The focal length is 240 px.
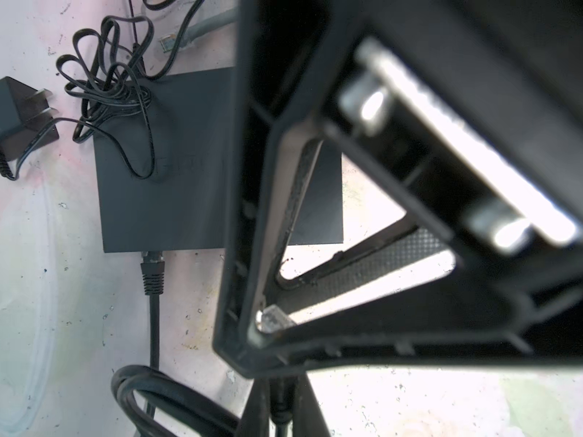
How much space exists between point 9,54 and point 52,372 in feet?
0.784

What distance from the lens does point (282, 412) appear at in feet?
0.250

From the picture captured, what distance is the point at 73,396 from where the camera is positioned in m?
0.186

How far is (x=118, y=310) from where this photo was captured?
183 millimetres

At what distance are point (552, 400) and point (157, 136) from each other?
1.012ft

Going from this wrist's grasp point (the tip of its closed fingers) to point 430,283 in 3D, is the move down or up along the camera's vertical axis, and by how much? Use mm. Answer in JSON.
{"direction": "up", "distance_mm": 46}

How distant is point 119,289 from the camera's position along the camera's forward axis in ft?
0.600

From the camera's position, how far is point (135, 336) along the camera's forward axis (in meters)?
0.182

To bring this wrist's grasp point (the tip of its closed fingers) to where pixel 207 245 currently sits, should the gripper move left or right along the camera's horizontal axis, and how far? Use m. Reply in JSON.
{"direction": "left", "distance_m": 0.049}

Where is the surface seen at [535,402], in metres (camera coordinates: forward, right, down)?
(0.166, 0.166, 0.117)

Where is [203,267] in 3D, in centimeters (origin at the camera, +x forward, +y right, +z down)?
(17.9, -6.6, 3.5)

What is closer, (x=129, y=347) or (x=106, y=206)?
(x=106, y=206)

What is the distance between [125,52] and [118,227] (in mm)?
121

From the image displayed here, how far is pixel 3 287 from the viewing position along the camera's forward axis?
190mm

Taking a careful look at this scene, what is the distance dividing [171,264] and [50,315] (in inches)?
4.54

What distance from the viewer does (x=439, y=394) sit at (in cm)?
17.0

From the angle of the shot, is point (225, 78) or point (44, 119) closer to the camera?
point (225, 78)

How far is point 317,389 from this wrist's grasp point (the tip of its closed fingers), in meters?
0.107

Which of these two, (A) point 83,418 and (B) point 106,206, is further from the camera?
(A) point 83,418

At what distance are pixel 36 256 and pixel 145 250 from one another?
116 millimetres

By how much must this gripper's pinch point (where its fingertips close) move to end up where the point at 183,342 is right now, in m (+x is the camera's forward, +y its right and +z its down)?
(0.090, -0.079, 0.032)

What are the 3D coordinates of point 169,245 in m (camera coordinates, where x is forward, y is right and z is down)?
(0.155, -0.080, 0.017)

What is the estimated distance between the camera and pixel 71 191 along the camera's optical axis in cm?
18.5

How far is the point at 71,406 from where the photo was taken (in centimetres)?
18.6

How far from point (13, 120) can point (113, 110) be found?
0.079m
